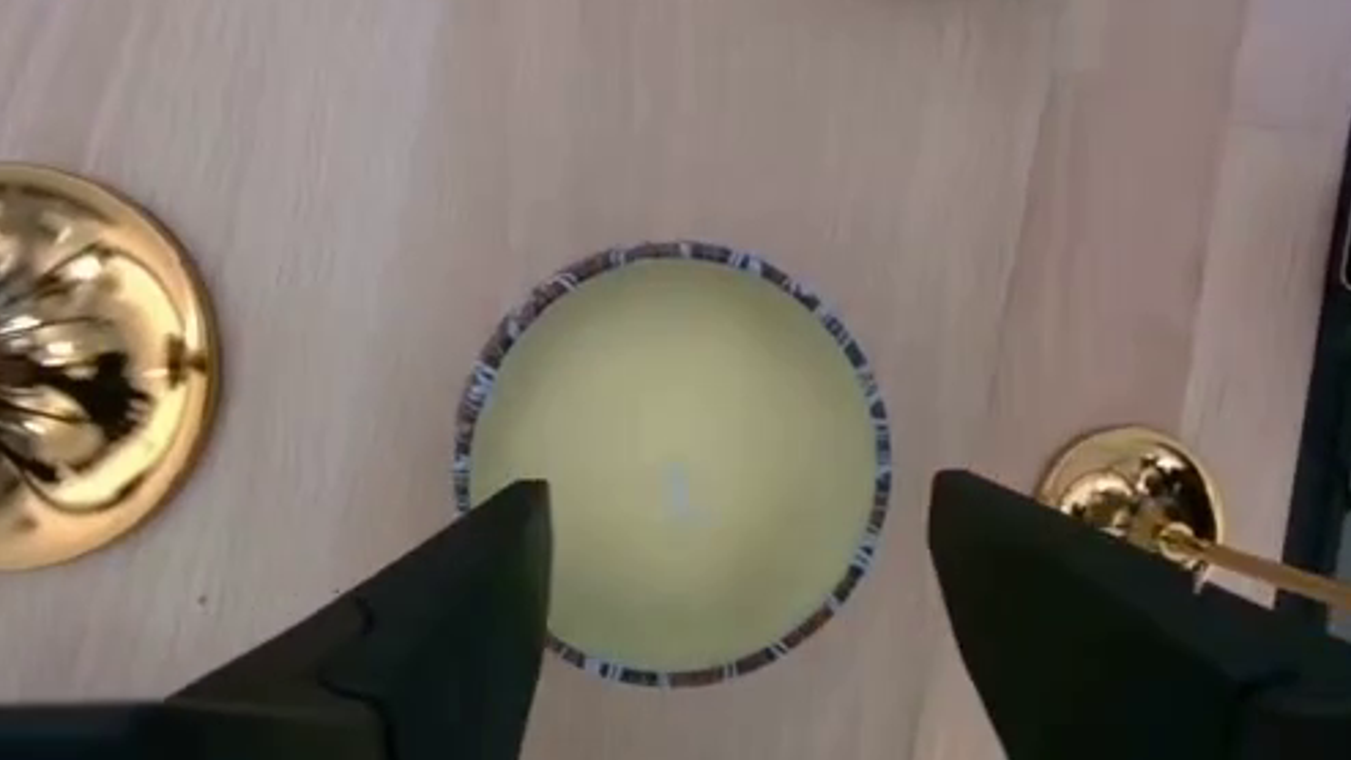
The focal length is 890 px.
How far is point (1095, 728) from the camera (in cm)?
7.4
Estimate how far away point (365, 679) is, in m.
0.061
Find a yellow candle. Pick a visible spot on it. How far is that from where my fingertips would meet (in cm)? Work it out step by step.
Where the fingertips would meet: pixel (734, 505), depth ~ 11.0 cm
Yellow candle: pixel (674, 457), depth ~ 12.7 cm
Forward = object depth - fingertip depth = 12.7 - 11.0 = 1.7 cm
Right of the fingertips ~ -0.7 cm
Down from the fingertips ~ -0.4 cm
Total distance = sqrt(forward**2 + right**2 + down**2) = sqrt(1.7**2 + (-0.7)**2 + (-0.4)**2) = 1.9 cm
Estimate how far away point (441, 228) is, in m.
0.152
